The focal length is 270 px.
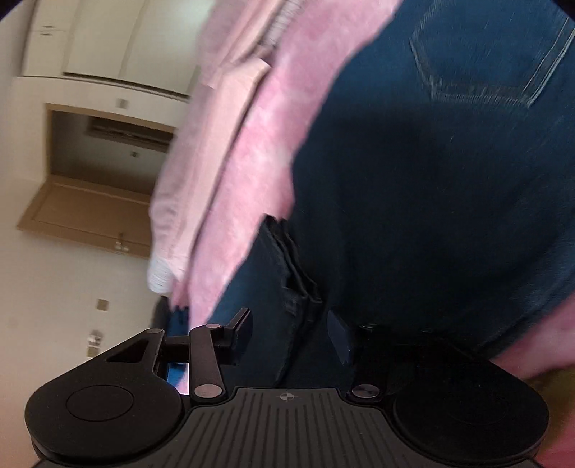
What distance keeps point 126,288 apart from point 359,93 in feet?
7.23

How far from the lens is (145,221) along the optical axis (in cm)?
220.1

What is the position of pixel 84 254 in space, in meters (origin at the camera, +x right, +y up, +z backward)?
(-1.711, -0.033, -1.769)

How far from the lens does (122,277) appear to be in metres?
1.88

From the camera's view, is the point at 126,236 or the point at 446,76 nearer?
the point at 446,76

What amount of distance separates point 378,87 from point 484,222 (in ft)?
0.38

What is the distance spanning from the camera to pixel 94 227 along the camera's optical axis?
1858mm

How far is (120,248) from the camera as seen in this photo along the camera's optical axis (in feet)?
6.27

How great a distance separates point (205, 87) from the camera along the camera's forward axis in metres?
0.61

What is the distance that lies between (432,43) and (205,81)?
0.65 m

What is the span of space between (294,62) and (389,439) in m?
0.59

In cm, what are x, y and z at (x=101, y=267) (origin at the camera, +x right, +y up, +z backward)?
(-154.9, -13.7, -181.2)

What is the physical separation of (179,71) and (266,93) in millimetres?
1679

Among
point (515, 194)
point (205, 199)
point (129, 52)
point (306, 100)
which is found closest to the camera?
point (515, 194)

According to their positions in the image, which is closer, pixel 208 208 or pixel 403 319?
pixel 403 319

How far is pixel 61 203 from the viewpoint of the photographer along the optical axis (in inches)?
69.49

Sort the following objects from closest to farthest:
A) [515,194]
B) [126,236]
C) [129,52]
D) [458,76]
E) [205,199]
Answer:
[515,194] < [458,76] < [205,199] < [129,52] < [126,236]

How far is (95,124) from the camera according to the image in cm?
255.9

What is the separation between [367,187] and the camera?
156 millimetres

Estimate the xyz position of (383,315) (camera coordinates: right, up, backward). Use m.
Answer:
(0.050, -0.034, -0.132)

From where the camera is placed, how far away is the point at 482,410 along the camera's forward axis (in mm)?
42

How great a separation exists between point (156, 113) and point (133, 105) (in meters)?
0.23
